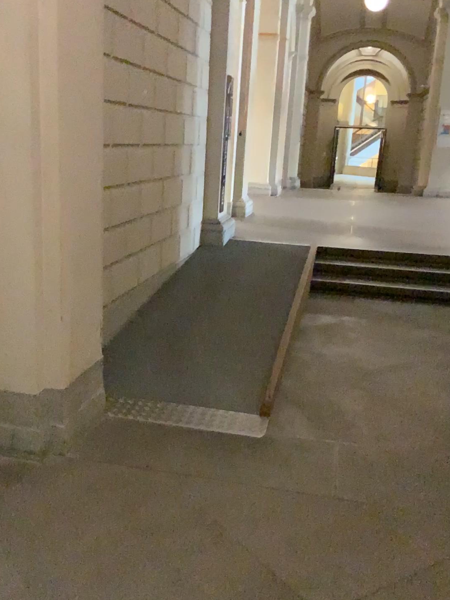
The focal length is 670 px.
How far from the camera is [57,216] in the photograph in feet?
10.2

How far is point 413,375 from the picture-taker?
4.74 meters

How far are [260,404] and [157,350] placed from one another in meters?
0.97

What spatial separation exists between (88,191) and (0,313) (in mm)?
720

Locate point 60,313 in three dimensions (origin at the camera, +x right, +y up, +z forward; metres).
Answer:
(-0.81, -0.07, 3.26)

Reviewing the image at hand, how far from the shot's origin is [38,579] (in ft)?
7.70

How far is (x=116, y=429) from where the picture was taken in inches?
143

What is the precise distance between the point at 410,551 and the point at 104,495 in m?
1.32

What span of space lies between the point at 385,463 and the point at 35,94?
2444 millimetres

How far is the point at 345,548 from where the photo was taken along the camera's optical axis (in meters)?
2.67

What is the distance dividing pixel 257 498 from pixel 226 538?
363mm

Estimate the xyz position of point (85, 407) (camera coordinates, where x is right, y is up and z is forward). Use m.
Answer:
(-0.78, -0.60, 3.67)

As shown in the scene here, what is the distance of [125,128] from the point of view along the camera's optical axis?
4756mm

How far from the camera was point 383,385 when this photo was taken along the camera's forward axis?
4511mm

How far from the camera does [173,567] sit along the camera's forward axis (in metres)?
2.49

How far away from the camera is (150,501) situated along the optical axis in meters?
2.93

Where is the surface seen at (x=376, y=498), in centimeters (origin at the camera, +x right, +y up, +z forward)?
(69, -91, 307)
